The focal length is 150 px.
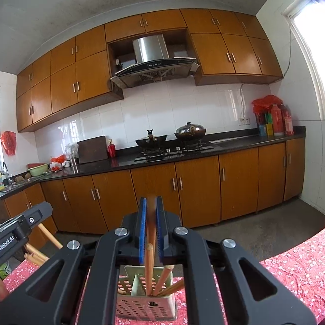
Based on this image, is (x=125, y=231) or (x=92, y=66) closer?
(x=125, y=231)

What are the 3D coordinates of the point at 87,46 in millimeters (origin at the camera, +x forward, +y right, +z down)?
(1236, -821, -1338)

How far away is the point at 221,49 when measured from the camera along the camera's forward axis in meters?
1.221

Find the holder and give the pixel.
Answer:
(146, 308)

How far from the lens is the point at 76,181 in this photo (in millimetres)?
1324

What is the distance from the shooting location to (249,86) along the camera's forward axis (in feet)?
5.303

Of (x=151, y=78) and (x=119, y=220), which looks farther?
(x=151, y=78)

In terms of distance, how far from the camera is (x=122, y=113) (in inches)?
68.96

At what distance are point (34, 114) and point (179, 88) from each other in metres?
1.877

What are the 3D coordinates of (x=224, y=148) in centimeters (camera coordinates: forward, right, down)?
(127.9, 54.8, -12.7)

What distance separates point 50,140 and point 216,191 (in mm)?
2304

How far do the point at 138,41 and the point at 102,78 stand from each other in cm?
58.6

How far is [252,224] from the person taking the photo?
1240 mm

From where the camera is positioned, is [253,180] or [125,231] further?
[253,180]

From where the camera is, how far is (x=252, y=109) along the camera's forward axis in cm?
167.4

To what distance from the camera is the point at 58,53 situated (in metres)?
1.244

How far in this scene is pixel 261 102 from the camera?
1512 mm

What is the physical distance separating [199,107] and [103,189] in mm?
1377
